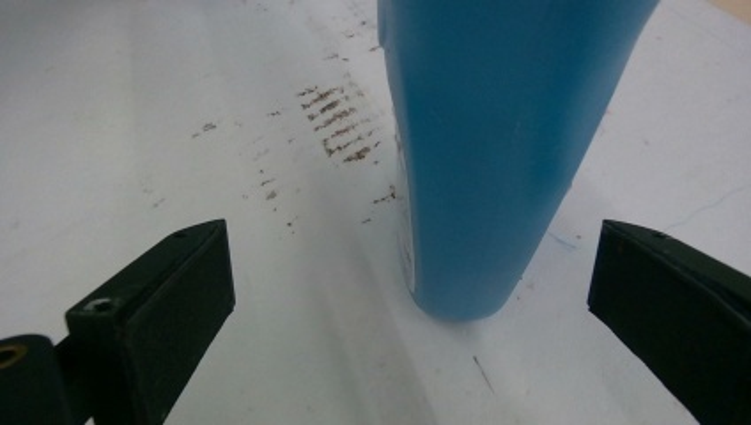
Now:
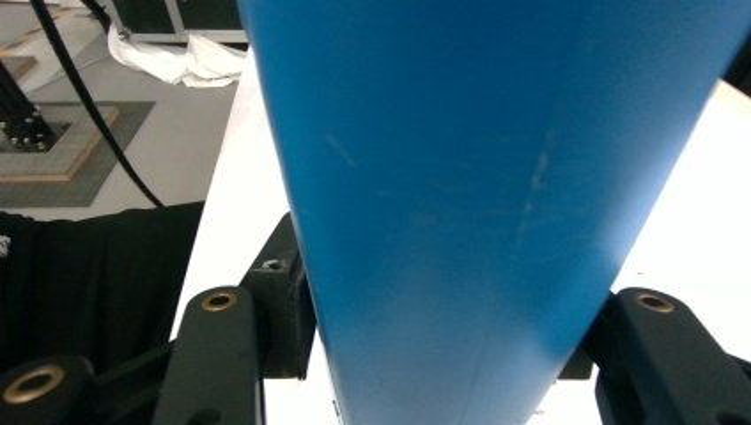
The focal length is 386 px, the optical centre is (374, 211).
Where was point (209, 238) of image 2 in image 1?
out of view
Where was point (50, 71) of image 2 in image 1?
out of view
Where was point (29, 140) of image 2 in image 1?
out of view
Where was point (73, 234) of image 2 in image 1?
out of view
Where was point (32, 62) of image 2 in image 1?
out of view
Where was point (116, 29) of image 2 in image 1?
out of view
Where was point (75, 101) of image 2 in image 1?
out of view
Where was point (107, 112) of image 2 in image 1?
out of view
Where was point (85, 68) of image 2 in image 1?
out of view
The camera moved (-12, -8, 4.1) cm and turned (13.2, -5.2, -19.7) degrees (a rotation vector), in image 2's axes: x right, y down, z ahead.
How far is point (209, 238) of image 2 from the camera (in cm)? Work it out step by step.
In image 1: out of view, so can't triangulate
Estimated depth ≈ 25.5 cm
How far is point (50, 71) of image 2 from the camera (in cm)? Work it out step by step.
In image 1: out of view, so can't triangulate
Estimated depth ≈ 178.5 cm
